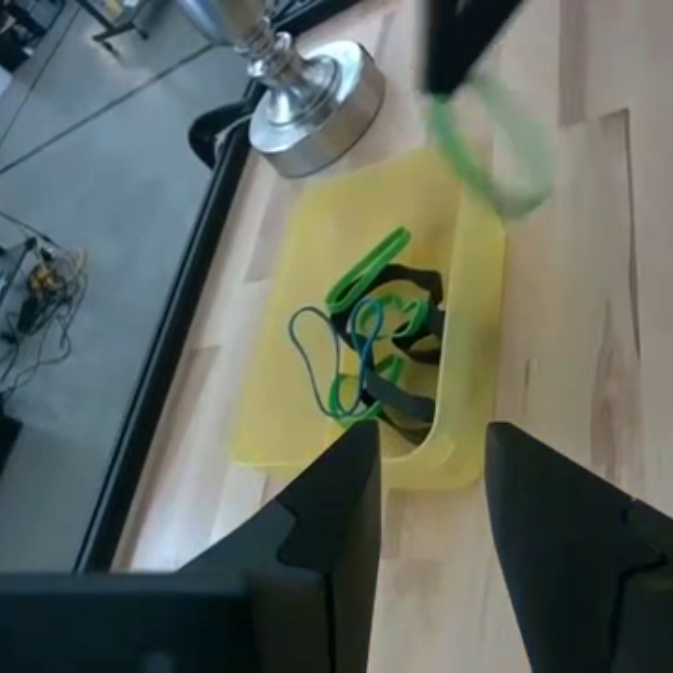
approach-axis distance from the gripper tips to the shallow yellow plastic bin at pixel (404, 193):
293 mm
